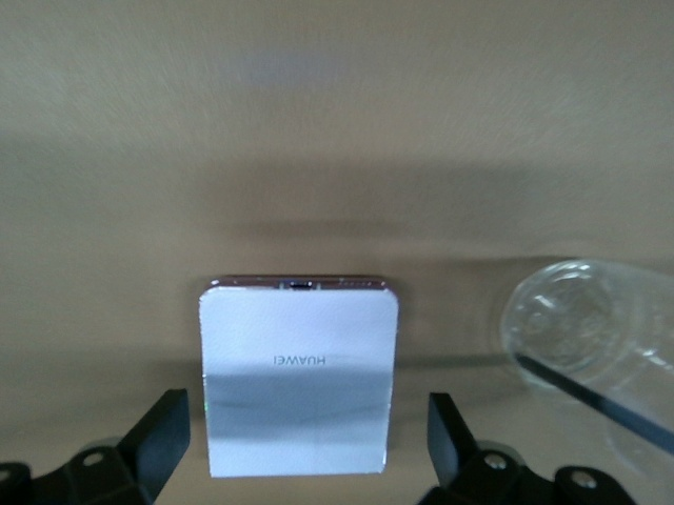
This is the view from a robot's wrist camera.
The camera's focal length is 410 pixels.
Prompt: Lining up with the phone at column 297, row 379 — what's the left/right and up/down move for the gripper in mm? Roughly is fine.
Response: 6 mm left, 10 mm up

